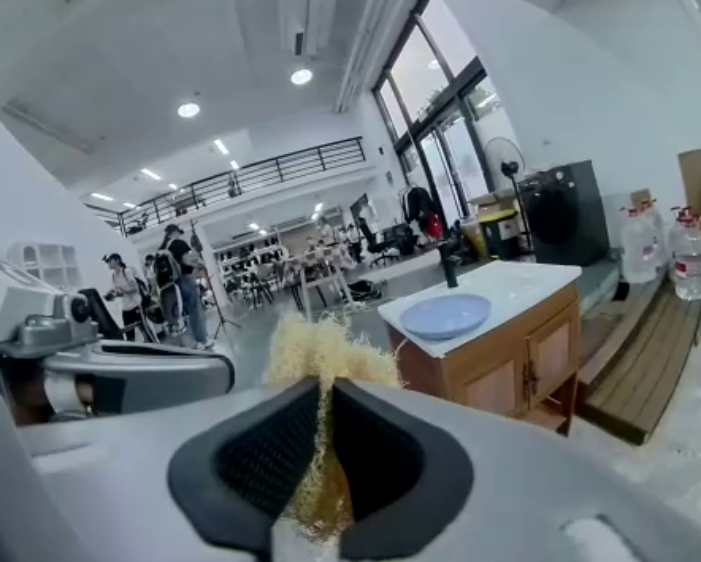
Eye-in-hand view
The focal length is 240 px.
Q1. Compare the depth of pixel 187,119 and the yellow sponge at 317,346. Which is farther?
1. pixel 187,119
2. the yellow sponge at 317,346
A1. 1

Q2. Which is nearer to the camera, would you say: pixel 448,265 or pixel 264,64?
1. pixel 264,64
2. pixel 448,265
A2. 2

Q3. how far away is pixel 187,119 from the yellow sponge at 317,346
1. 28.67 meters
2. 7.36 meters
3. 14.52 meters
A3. 2

